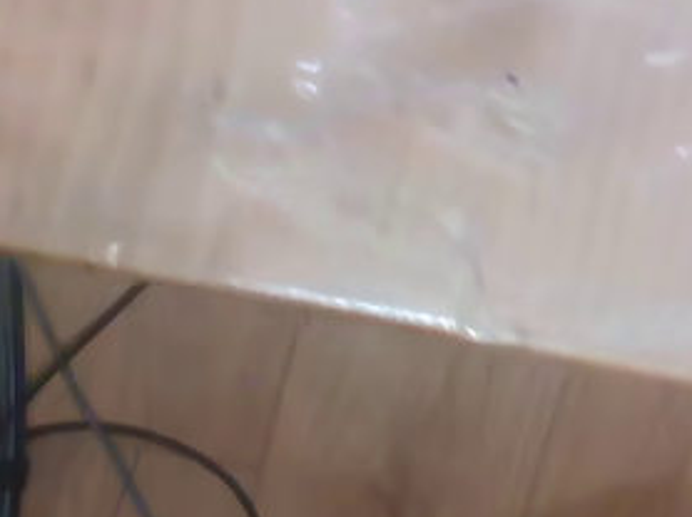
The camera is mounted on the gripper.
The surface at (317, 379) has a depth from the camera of 1022 mm.
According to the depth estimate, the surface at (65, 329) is 993 mm from the camera.
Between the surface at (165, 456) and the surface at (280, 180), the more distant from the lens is the surface at (165, 456).
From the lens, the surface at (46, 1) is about 226 mm away.
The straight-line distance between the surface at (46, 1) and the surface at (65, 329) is 785 mm.
